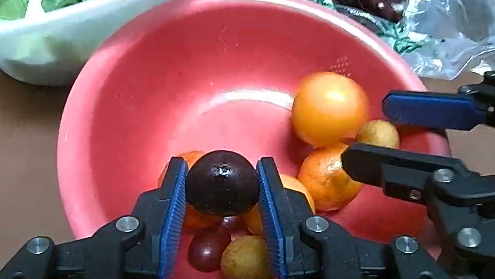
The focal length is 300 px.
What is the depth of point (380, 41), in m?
0.177
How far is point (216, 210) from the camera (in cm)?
11.4
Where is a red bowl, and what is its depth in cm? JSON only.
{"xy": [207, 72], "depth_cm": 19.8}
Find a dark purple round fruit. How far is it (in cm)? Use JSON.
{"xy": [220, 186], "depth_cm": 11.0}
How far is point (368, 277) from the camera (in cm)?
6.5
